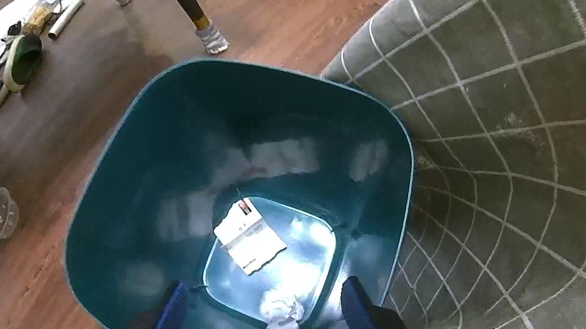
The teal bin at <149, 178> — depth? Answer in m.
0.281m
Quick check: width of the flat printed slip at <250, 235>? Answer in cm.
9.8cm
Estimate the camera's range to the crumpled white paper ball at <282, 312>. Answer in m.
0.396m
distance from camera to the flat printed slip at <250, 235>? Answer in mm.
444mm
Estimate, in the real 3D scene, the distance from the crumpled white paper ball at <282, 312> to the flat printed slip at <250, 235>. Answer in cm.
12.4cm
